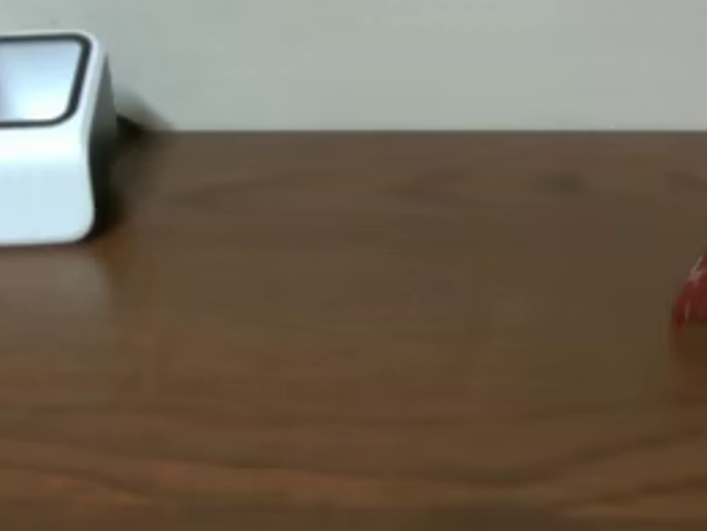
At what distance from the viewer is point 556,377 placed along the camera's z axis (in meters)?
0.383

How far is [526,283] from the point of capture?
447 mm

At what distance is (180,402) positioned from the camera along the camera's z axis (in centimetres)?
37.3

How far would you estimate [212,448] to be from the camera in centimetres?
34.9

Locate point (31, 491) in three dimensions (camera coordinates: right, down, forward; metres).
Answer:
(-0.122, 0.085, 0.330)

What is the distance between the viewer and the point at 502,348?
0.401m

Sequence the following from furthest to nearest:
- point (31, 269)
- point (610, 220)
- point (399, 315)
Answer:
point (610, 220), point (31, 269), point (399, 315)

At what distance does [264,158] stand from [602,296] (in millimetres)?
247

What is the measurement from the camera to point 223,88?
0.606 metres

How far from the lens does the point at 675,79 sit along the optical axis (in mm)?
590

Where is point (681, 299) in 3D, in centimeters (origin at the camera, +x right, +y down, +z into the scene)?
(15.2, 1.6, 40.9)

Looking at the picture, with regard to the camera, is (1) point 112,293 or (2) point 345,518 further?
(1) point 112,293

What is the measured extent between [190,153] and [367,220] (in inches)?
5.97

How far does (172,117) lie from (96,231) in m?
0.149

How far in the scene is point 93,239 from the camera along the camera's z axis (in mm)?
494

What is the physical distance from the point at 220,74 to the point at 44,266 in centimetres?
20.1

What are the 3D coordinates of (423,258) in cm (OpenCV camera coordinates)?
(3.7, -0.4, 47.0)

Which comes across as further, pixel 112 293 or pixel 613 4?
pixel 613 4

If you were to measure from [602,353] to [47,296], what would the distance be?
27.3cm

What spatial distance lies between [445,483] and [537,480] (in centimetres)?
3.5

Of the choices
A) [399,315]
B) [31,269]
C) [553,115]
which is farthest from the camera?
[553,115]

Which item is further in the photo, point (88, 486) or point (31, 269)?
point (31, 269)

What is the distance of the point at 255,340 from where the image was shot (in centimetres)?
41.0
